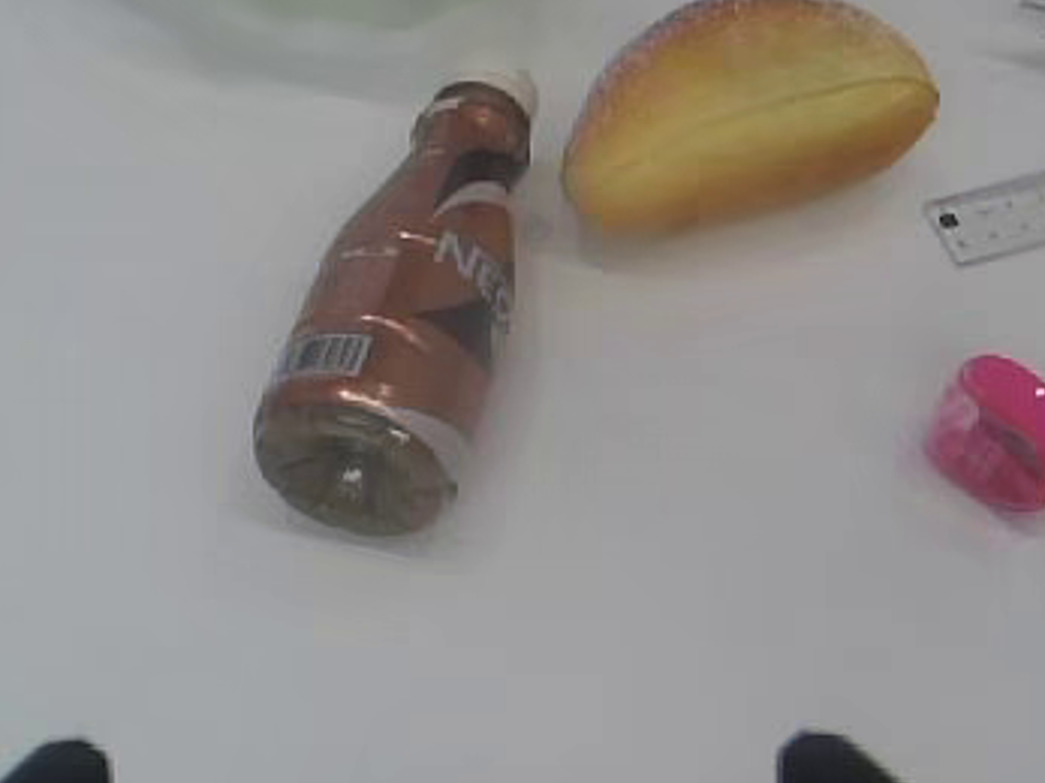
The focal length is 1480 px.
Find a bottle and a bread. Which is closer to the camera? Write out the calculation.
Bottle: pixel (371, 405), depth ~ 37.1 cm
Bread: pixel (760, 97), depth ~ 43.8 cm
Comparison: 37.1 < 43.8
Answer: bottle
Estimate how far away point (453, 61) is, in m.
0.539
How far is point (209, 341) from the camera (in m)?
0.463
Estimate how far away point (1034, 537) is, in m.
0.405
